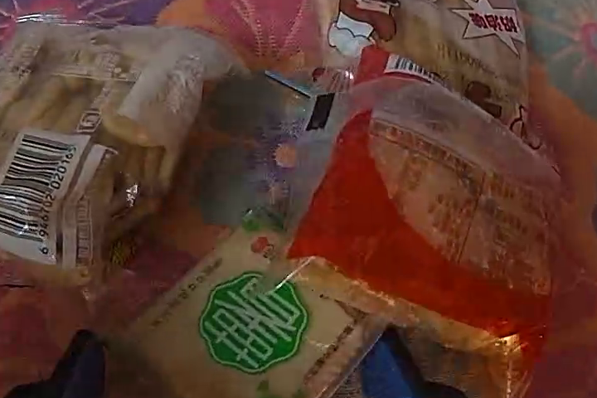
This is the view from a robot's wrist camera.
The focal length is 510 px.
Input: Which is it in the photo: is the round green logo to the left or to the right of the cartoon-printed packet?
Output: left
Input: Does the round green logo measure less than 3.8 cm in width?
Output: yes
